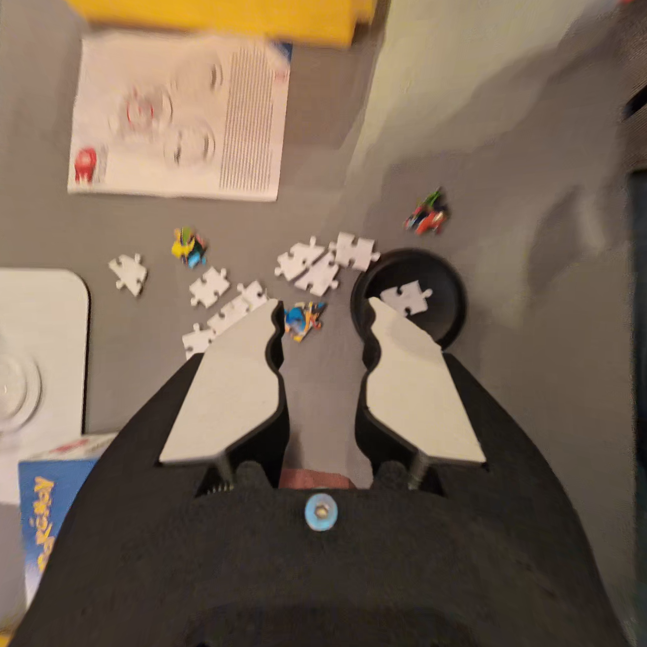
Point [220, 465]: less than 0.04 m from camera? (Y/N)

N

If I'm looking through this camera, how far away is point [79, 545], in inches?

1.9 in

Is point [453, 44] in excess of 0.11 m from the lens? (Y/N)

Y

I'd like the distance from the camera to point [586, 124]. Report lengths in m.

0.209 m

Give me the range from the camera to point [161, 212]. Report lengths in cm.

25.1 cm

